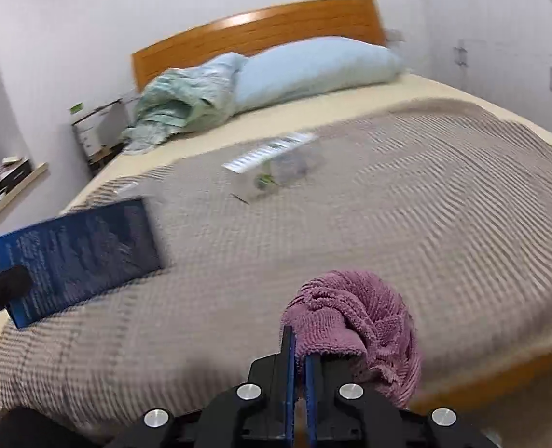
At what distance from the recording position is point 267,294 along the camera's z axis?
356mm

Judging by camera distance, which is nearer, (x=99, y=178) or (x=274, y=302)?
(x=274, y=302)

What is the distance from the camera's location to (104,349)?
32.7 centimetres

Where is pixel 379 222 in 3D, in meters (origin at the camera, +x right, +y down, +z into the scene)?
(0.156, -0.005, 0.425)

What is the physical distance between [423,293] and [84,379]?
0.45 metres

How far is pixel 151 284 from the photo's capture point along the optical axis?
1.386ft

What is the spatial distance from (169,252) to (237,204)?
0.541 feet

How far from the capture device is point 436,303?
284mm

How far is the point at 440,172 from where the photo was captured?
50.7cm

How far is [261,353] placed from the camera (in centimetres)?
28.7

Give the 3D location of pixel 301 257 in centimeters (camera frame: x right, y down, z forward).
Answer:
(3.5, 4.6, 39.9)

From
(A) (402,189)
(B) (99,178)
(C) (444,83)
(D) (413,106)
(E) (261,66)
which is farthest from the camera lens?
(C) (444,83)

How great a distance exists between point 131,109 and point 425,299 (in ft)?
7.09

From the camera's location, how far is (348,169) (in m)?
0.59

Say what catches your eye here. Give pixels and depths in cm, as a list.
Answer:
- orange wooden headboard (254, 31): 163.4 cm
- white barcode label (276, 162): 58.1 cm
- green crumpled cloth (176, 102): 114.5 cm
- light blue pillow (316, 69): 124.1 cm
- purple cloth (359, 324): 11.3 cm
- grey-brown ribbed blanket (399, 228): 40.2 cm

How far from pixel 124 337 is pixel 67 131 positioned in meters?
1.97

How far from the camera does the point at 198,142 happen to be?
107.2 centimetres

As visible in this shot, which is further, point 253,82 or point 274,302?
point 253,82
